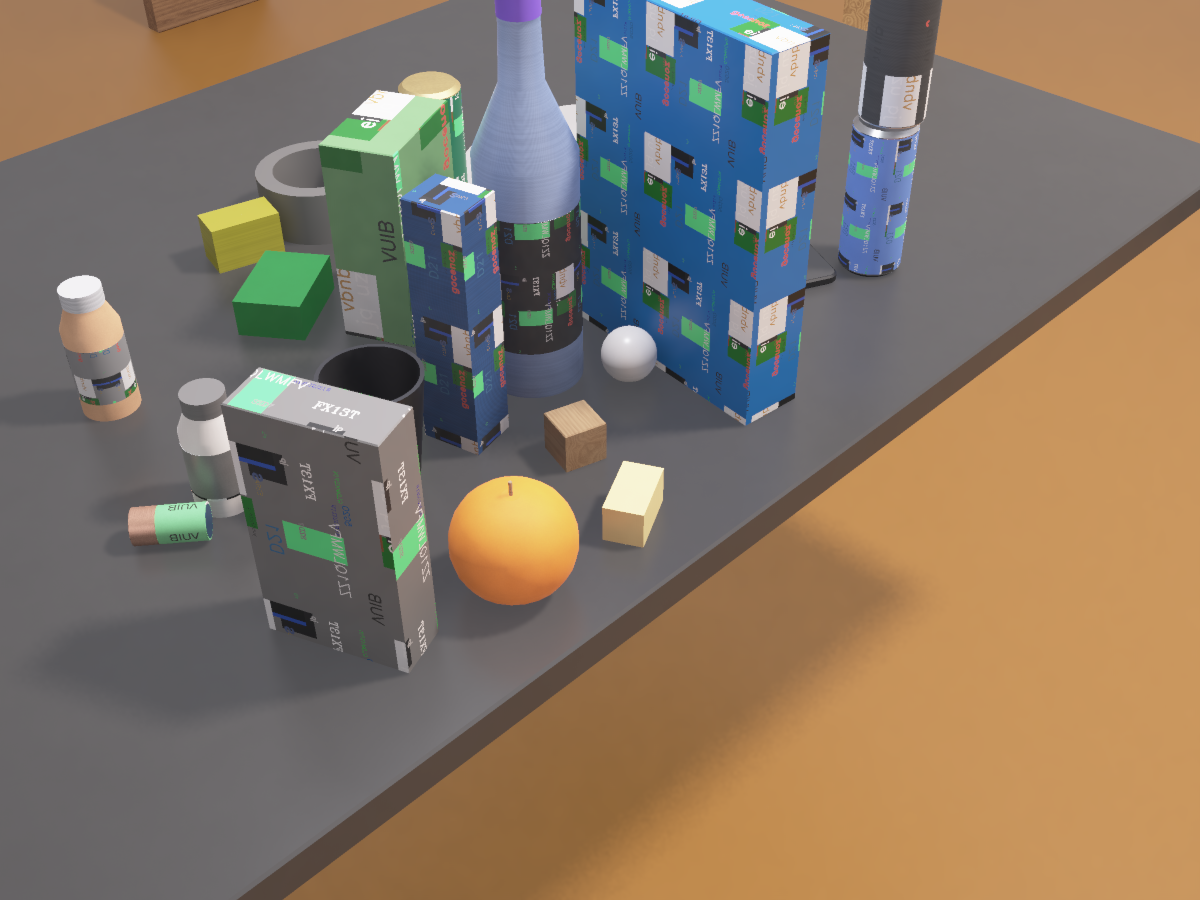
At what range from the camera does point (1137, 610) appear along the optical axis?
1826 mm

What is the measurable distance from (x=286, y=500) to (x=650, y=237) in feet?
1.204

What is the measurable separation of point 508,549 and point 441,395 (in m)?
0.189

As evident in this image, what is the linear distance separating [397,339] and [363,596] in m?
0.345

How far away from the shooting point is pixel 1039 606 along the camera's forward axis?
1834 mm

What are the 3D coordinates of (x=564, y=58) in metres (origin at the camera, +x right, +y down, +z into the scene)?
(-0.039, -0.431, 1.553)

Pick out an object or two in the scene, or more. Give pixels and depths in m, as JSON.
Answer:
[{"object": "box", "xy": [335, 515], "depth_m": 0.789}, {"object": "block", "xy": [632, 504], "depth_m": 0.928}]

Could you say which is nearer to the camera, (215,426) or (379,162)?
(215,426)

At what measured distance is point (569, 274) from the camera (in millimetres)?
1015

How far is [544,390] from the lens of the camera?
1064mm

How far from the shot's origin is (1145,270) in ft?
8.106

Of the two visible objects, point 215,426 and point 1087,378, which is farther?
point 1087,378

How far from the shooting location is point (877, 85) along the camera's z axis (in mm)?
1091

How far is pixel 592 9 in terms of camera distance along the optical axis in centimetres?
97.6

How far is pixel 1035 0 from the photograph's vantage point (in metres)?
3.438

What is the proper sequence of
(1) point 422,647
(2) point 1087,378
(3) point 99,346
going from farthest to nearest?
(2) point 1087,378, (3) point 99,346, (1) point 422,647

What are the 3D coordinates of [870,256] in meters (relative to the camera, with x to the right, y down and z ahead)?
(0.226, -0.162, 1.180)

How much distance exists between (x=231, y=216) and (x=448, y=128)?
0.229m
